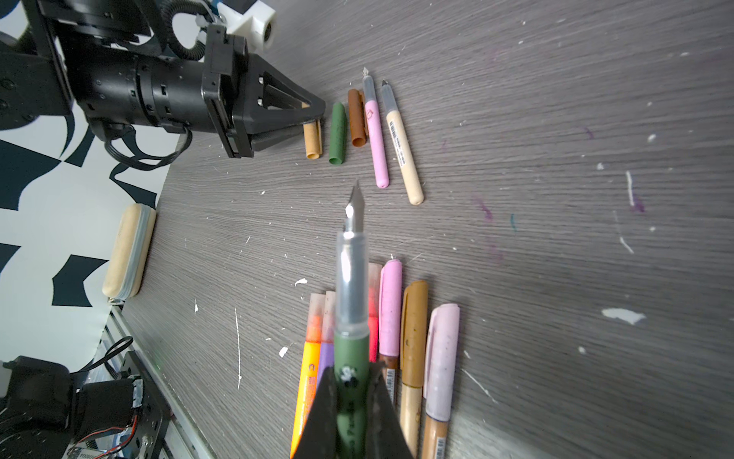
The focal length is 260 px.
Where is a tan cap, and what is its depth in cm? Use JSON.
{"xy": [312, 140], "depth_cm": 25.9}
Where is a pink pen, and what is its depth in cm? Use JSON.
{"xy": [377, 139], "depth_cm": 21.8}
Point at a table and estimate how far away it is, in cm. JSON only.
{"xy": [556, 159], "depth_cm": 14.5}
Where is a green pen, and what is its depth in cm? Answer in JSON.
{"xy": [349, 349], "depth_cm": 7.9}
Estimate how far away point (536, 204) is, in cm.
14.5
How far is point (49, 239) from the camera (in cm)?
50.6
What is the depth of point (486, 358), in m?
0.141
